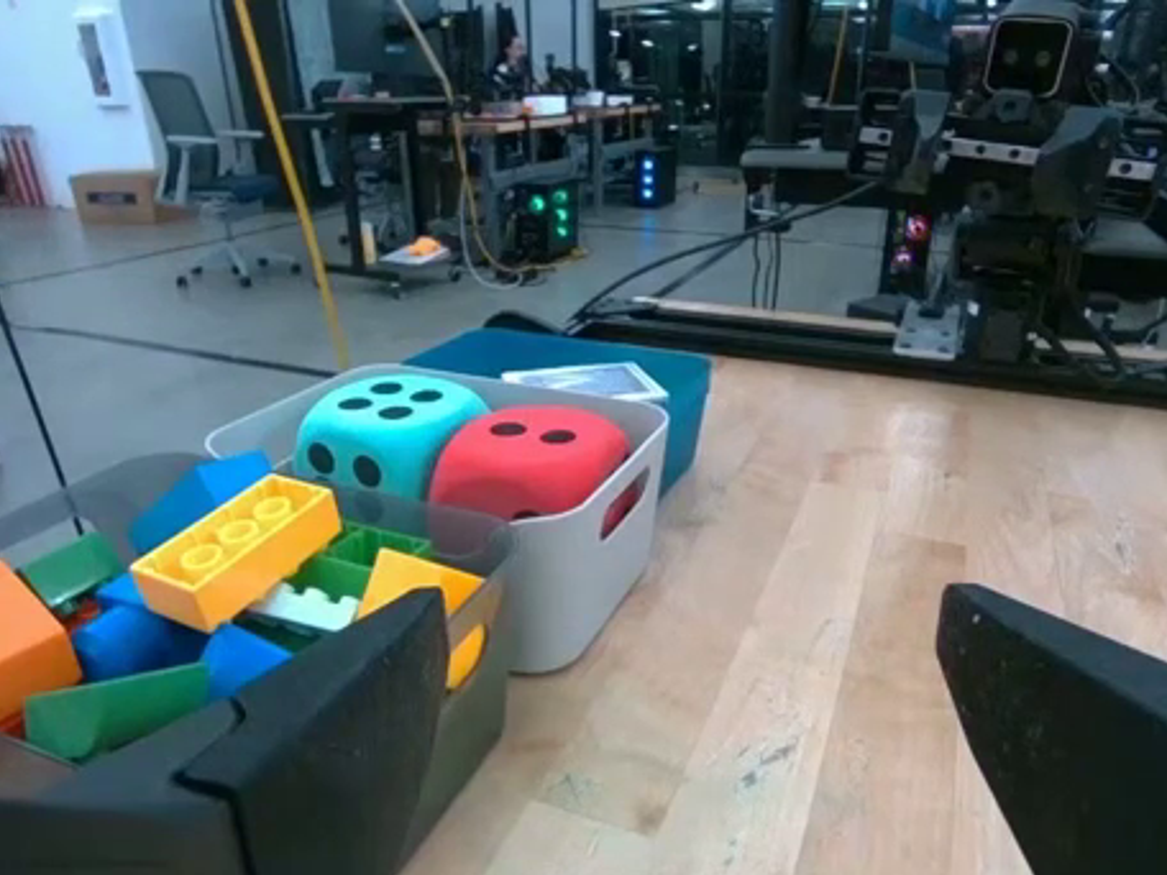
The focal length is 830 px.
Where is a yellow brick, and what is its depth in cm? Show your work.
Pixel: (241, 548)
Endpoints: (154, 610), (329, 493)
Apparent span = √((329 − 154)² + (610 − 493)²) = 211 px
True span ≈ 7.0 cm
Distance from the camera = focal length × true span ÷ apparent span = 830 × 7.0 ÷ 211 = 27.5 cm
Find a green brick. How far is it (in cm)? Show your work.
Pixel: (83, 720)
Endpoints: (28, 733), (206, 697)
Apparent span = √((206 − 28)² + (733 − 697)²) = 182 px
True span ≈ 5.1 cm
Distance from the camera = focal length × true span ÷ apparent span = 830 × 5.1 ÷ 182 = 23.3 cm
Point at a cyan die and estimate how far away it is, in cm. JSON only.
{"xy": [380, 425], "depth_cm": 39.8}
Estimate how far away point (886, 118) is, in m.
0.535
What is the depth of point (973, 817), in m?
0.288
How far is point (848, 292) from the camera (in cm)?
374.2
